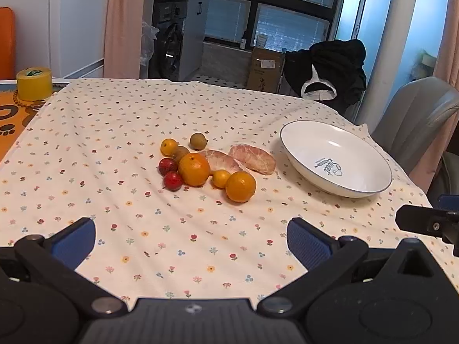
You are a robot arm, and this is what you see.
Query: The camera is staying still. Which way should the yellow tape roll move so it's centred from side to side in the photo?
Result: right
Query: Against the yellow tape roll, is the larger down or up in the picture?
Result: down
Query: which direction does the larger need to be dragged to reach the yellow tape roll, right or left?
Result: left
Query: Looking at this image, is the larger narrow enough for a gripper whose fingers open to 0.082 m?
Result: yes
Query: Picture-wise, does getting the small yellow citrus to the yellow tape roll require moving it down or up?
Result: up
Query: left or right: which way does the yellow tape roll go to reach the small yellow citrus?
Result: right
